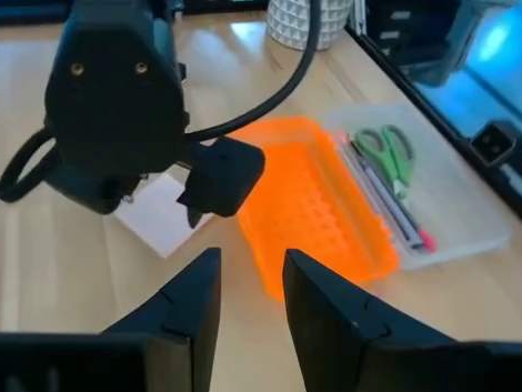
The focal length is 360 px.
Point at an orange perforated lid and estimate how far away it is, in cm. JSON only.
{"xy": [318, 200], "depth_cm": 40.9}
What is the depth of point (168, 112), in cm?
16.2
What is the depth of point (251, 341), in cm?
31.5
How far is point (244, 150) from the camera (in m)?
0.268
